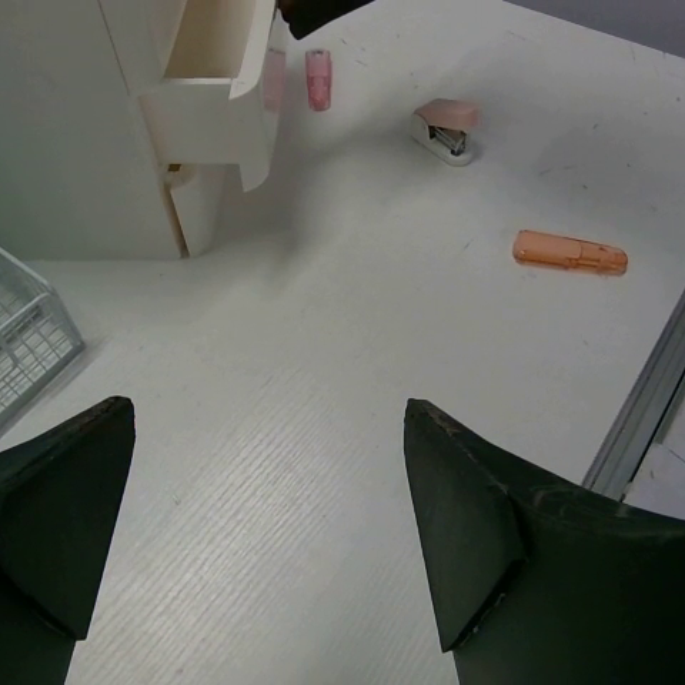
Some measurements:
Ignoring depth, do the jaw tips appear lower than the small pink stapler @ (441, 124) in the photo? yes
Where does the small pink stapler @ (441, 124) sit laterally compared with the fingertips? right 14.0 cm
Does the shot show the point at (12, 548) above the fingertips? no
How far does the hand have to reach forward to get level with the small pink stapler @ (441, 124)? 38.5 cm
